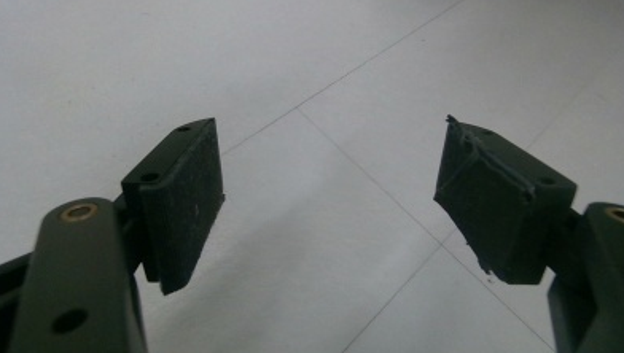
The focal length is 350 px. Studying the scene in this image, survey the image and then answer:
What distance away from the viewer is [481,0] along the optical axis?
0.232m

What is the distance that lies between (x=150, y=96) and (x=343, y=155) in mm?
98

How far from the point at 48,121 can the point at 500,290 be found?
0.211 meters

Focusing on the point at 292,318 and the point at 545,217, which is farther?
the point at 292,318

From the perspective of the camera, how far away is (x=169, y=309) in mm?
124

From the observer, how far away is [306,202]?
0.150 meters

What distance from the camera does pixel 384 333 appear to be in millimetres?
128

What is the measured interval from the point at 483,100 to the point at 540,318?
11.1 centimetres

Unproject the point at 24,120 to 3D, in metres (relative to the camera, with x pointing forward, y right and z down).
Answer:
(0.154, -0.131, -0.026)

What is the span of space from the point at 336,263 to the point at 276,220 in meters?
0.031

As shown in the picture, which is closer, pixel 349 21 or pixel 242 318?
pixel 242 318

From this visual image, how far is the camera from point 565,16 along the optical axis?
9.15 inches

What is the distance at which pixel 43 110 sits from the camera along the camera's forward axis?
6.20 inches

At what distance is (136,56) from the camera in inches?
7.04

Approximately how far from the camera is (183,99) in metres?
0.169

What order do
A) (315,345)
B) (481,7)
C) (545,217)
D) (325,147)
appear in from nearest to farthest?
1. (545,217)
2. (315,345)
3. (325,147)
4. (481,7)

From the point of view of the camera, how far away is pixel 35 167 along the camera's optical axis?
0.472ft

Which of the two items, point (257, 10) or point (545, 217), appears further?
point (257, 10)

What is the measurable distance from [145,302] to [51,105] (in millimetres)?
106

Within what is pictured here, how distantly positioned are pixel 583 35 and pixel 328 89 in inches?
7.02

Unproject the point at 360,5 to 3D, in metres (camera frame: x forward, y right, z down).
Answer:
(0.218, 0.031, -0.108)

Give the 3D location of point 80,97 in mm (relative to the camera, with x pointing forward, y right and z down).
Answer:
(163, -111, -38)

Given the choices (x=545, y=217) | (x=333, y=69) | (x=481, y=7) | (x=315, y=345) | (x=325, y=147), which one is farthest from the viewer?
(x=481, y=7)
